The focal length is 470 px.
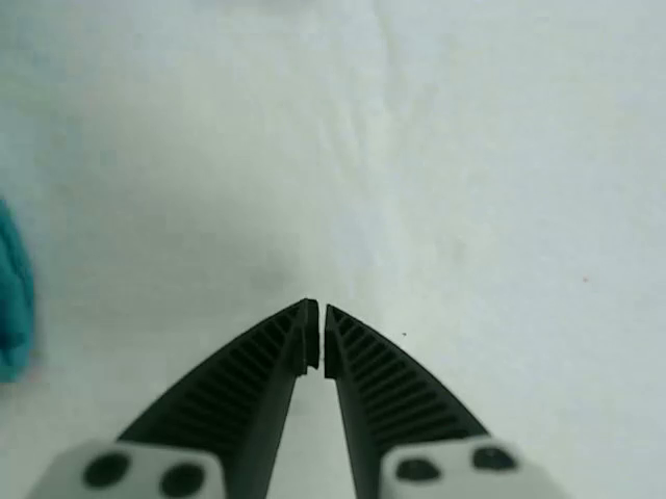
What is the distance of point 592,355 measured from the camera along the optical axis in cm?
14.1

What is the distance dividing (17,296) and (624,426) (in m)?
0.186

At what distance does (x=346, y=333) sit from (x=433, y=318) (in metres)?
0.036

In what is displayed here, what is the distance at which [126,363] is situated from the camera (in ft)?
0.462

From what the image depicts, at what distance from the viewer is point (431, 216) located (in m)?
0.130

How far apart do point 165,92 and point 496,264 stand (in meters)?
0.100

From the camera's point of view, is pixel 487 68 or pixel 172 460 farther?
pixel 487 68

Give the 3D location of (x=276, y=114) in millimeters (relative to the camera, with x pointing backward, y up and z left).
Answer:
(-123, 35, 17)

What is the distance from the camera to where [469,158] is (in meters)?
0.126

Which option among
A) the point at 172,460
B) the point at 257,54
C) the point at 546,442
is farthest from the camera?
the point at 546,442

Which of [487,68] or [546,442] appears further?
[546,442]

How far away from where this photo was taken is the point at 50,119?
0.122 metres

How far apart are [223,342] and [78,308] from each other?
0.139 ft

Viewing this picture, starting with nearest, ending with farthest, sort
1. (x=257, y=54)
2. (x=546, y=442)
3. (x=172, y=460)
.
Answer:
(x=172, y=460) < (x=257, y=54) < (x=546, y=442)

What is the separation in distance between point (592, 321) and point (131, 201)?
13.5 centimetres

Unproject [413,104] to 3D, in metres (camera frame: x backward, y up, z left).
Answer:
(-0.122, 0.038, -0.018)

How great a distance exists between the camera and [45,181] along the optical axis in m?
0.127

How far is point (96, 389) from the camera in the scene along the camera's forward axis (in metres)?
0.143

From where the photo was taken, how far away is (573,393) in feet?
0.472

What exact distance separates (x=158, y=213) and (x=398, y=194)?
0.066 metres

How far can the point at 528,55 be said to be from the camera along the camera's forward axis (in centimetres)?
11.9

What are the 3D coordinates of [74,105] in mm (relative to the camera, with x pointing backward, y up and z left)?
(-122, 37, 69)

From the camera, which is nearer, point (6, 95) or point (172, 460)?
point (172, 460)
